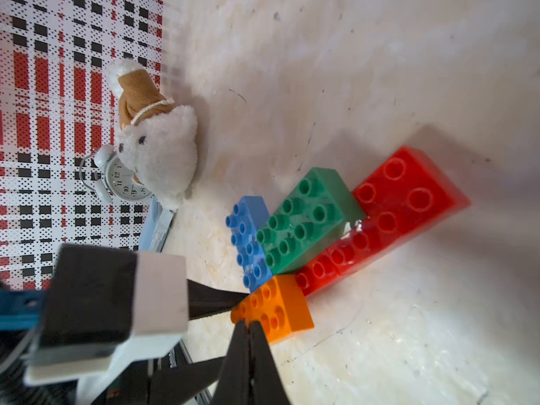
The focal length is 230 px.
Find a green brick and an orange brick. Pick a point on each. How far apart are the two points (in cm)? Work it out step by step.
Green brick: at (307, 222), depth ≈ 12.2 cm
Orange brick: at (275, 306), depth ≈ 14.6 cm
Gap across the image ≈ 5.3 cm
Depth gap = 14.6 - 12.2 = 2.4 cm
Total distance = sqrt(gap across the image^2 + depth gap^2) = sqrt(5.3^2 + 2.4^2) = 5.8 cm
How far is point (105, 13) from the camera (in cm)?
56.4
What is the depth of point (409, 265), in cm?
12.3
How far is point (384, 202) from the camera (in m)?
0.107
